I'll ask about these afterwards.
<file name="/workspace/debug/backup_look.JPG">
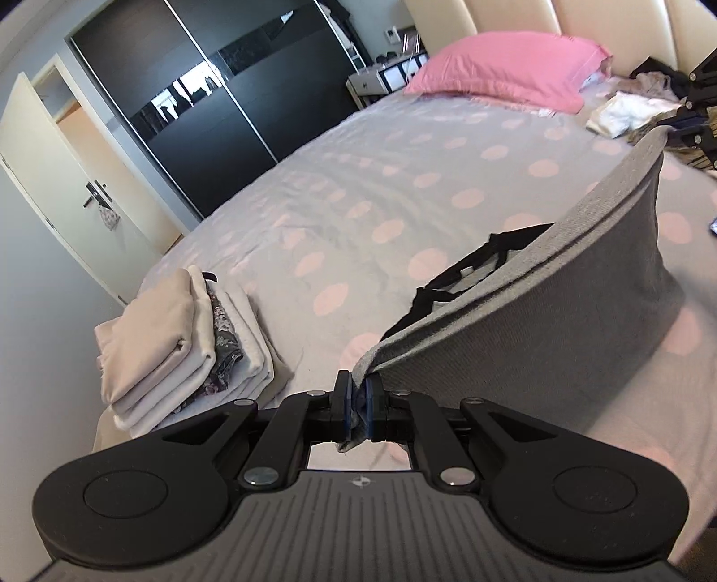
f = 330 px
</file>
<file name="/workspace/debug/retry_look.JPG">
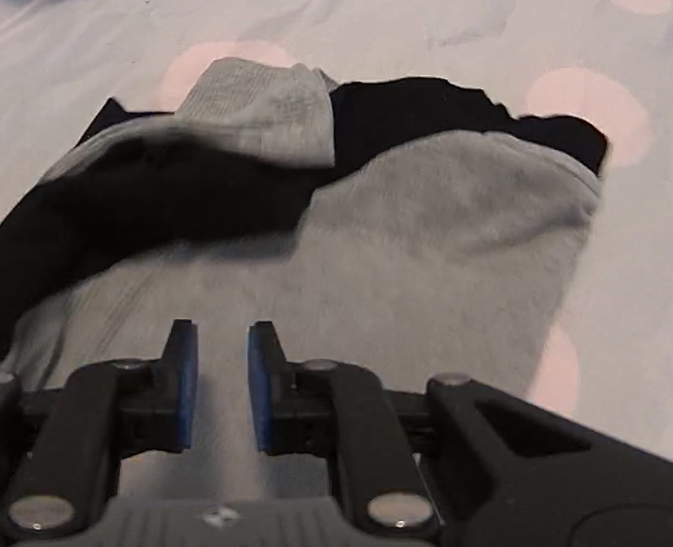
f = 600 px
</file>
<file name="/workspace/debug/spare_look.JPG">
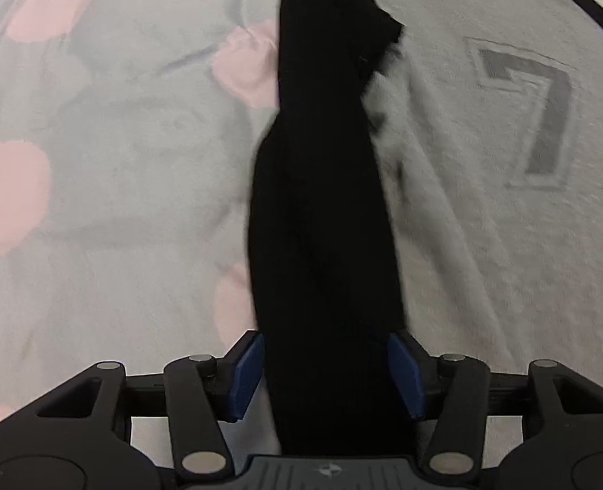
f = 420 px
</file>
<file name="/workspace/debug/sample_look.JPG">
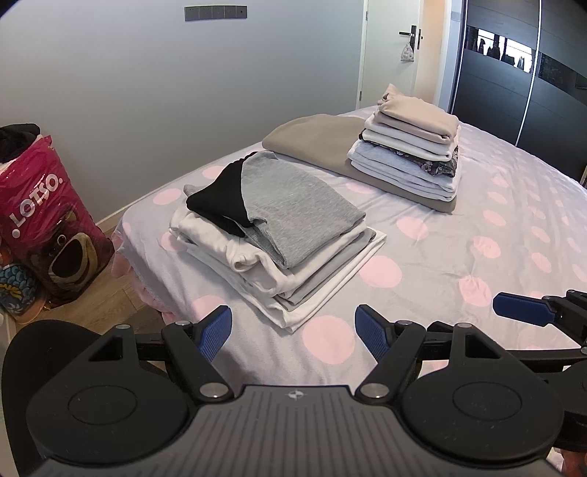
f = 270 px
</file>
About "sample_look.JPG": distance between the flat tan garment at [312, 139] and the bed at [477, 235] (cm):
47.3
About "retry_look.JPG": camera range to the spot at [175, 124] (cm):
20.7
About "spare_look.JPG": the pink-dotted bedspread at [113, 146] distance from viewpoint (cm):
21.1
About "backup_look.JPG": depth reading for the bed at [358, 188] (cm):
83.9
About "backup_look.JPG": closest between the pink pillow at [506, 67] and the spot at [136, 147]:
pink pillow at [506, 67]
